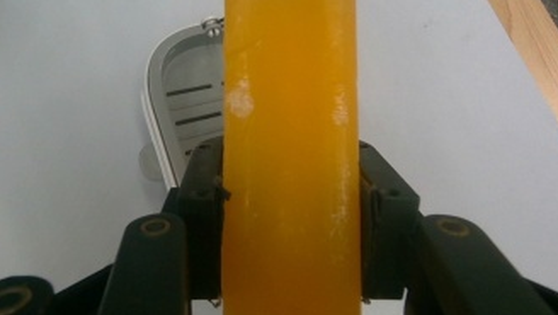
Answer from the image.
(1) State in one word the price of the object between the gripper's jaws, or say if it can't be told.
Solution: Unknown
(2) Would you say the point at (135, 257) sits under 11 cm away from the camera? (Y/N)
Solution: Y
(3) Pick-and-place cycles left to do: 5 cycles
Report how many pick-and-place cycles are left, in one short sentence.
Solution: There are 5 cycles left.
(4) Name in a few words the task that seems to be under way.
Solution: Gripping or moving an object
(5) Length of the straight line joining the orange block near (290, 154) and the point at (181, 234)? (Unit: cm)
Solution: 2.9 cm
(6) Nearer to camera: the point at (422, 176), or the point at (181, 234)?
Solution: The point at (181, 234)
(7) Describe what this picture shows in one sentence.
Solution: A dark gripper holds a long, shiny orange object above a white surface, with a grey slotted tray-like item partly hidden behind it.
